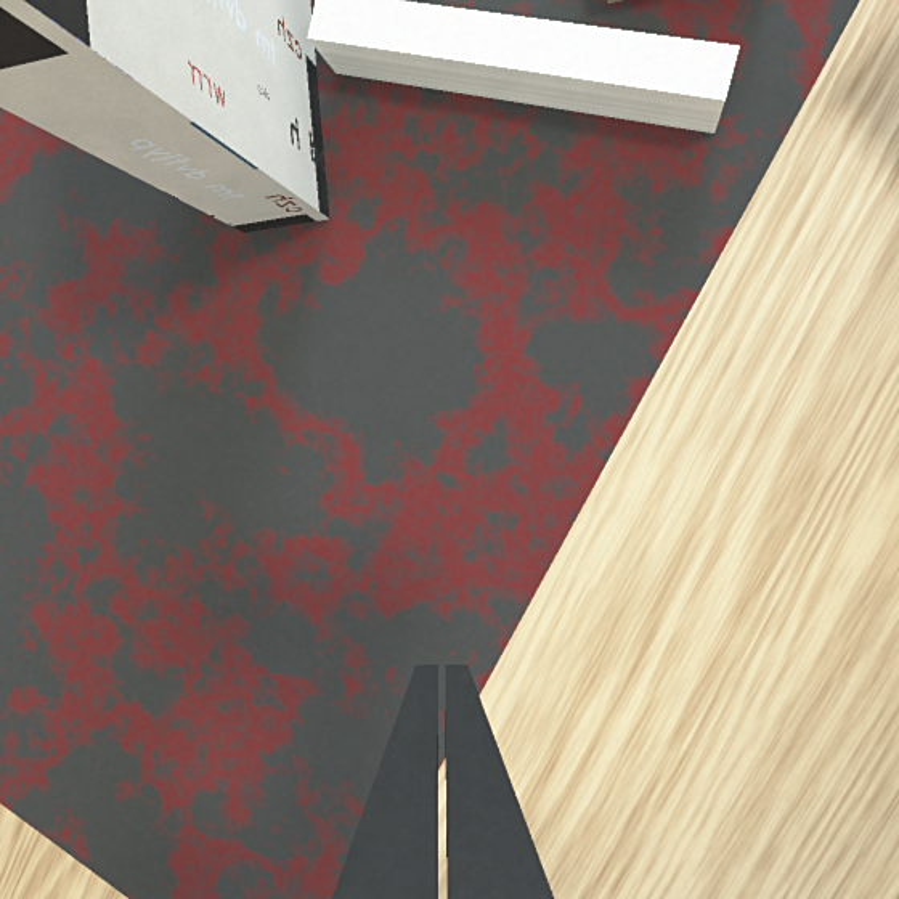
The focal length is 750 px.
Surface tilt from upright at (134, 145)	0 degrees
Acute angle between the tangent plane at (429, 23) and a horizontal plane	0 degrees
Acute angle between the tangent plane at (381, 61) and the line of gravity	0 degrees
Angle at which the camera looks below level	77 degrees
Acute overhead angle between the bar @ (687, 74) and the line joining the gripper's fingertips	14 degrees
